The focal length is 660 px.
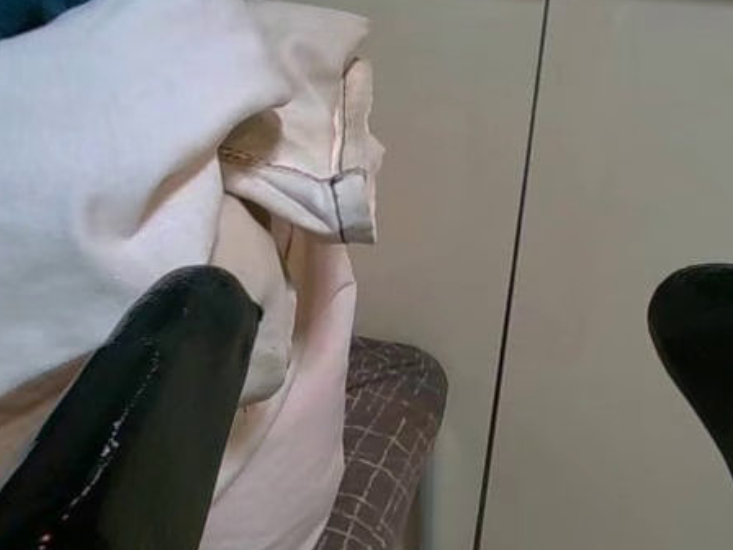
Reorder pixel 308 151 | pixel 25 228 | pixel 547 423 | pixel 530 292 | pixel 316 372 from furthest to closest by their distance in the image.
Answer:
pixel 547 423 > pixel 530 292 > pixel 316 372 > pixel 308 151 > pixel 25 228

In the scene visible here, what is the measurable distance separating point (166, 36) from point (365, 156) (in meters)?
0.086

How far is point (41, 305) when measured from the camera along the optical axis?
16.6cm

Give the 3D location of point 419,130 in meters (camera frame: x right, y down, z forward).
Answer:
(0.039, -0.107, 0.486)

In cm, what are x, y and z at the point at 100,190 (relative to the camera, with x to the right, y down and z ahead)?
(-6.4, -2.0, 16.2)

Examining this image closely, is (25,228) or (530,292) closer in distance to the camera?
(25,228)

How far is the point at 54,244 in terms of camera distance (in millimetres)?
163

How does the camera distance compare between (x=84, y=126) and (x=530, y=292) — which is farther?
(x=530, y=292)

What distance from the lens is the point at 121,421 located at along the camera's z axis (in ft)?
0.216

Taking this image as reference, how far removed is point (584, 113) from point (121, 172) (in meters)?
0.353

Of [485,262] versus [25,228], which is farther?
[485,262]

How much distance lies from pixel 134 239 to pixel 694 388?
0.417ft

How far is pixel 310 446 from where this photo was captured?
1.273ft

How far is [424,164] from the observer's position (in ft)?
1.643

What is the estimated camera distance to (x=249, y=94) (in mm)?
189

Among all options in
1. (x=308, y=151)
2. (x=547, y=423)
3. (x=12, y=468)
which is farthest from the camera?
(x=547, y=423)

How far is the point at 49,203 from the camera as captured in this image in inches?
6.40

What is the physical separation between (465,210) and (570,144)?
0.097 m

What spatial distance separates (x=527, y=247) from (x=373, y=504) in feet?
0.731

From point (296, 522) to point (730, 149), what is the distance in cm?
36.3

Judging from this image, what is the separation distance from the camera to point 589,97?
1.409ft

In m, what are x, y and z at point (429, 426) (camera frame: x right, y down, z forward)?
(0.053, 0.126, 0.551)

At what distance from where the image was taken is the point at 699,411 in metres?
0.093
